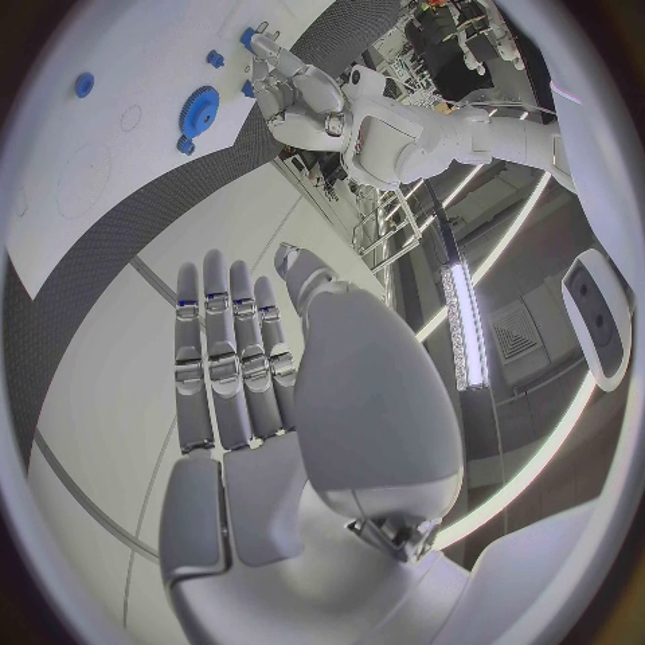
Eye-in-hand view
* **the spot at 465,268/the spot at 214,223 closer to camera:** The spot at 465,268
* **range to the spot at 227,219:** 1021 mm
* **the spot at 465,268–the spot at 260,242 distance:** 1244 mm
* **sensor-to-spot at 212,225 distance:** 953 mm
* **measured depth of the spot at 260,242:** 1251 mm
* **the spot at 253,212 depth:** 1149 mm
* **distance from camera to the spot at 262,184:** 1135 mm
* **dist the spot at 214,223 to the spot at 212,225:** 11 mm
